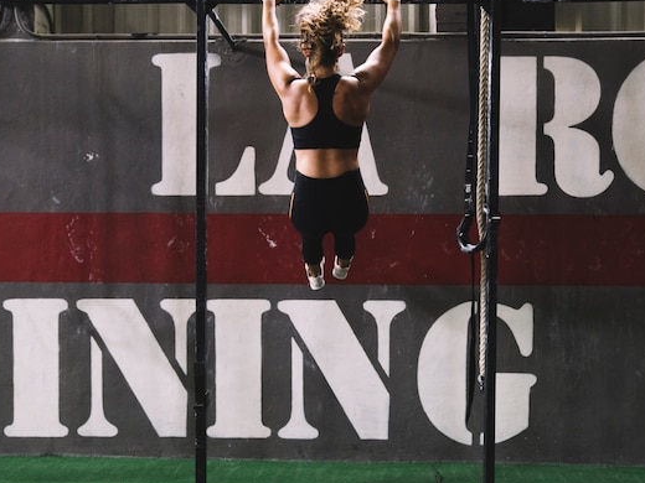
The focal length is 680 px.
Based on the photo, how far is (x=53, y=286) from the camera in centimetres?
387

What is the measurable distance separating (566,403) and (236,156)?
2309 millimetres

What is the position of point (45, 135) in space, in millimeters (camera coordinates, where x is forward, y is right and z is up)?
(3866, -1581, 605)

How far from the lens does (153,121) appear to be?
12.6 feet

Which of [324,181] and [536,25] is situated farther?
[536,25]

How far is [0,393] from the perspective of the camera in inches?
153

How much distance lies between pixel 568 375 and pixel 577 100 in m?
1.53

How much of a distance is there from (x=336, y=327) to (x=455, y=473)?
1018 millimetres

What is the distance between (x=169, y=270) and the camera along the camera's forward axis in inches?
152

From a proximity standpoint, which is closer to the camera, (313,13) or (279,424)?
(313,13)

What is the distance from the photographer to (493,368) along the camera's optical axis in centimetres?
263

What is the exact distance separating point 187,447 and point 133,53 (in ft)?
7.42

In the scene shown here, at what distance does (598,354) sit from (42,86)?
3477mm

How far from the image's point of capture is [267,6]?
2623mm

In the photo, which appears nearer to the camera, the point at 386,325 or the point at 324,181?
the point at 324,181

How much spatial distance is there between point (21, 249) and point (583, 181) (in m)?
3.19

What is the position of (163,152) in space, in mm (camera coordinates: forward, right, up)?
(3840, -902, 502)

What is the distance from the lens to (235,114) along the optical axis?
382 centimetres

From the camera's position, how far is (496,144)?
2596 millimetres

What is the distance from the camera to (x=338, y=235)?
2.89 meters

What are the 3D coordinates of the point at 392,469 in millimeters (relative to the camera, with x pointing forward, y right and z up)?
(3764, 387, -1264)
